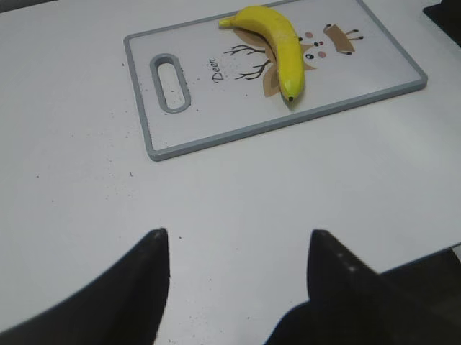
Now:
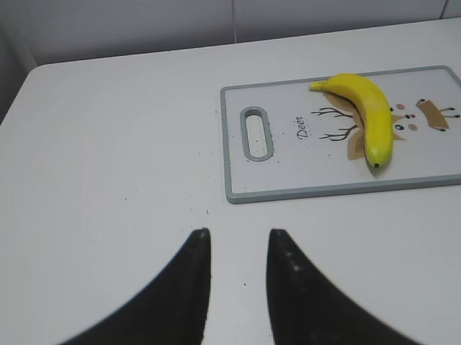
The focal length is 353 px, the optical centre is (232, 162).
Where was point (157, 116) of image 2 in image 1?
[57, 79]
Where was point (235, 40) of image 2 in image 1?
out of view
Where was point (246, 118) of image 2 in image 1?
[157, 67]
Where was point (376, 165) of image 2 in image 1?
[290, 99]
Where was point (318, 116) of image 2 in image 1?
[231, 55]
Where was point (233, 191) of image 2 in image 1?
[155, 148]
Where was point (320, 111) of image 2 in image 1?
[232, 50]
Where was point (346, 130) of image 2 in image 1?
[260, 67]
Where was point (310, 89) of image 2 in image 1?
[219, 27]
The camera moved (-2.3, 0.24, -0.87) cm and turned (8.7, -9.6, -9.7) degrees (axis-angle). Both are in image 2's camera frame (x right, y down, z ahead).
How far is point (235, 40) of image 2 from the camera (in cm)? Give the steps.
In image 1: out of view, so can't triangulate
Estimated depth ≈ 67.5 cm
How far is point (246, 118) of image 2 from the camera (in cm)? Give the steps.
In image 1: (157, 67)
Lens distortion: small
Without the rotation = (157, 67) rotated by (-8.7, 9.6, 9.7) degrees = (230, 118)
Disparity in x = 230 - 246 = -16 px
Pixels from centre = 230 - 232 = -2 px
Depth = (focal length * move right - pixels from centre * move ahead) / disparity = (353 * (-2.3) - (-2) * (-0.87)) / (-16) = (-811.9 - 1.74) / (-16) = -813.64 / (-16) = 50.9 cm
